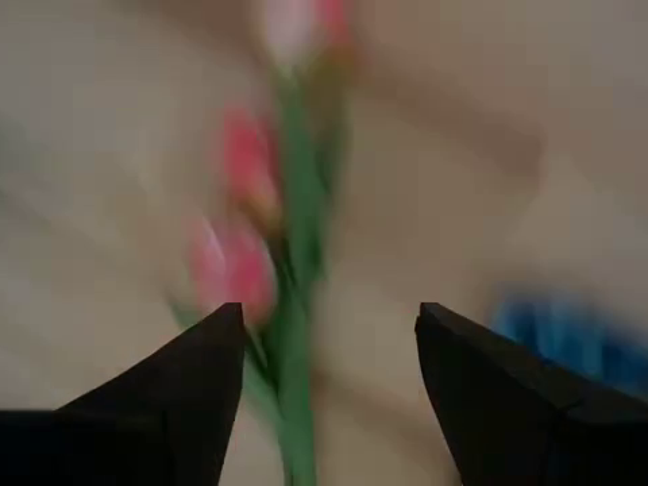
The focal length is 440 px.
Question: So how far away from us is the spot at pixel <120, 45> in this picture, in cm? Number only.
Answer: 18.8

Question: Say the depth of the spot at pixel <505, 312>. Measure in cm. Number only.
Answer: 19.3

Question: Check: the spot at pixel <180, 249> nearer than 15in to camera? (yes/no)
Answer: yes

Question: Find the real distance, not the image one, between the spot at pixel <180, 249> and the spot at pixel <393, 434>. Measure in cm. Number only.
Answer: 13.6

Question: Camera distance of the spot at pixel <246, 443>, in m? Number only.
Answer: 0.228

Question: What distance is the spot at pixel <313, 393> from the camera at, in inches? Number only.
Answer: 8.5

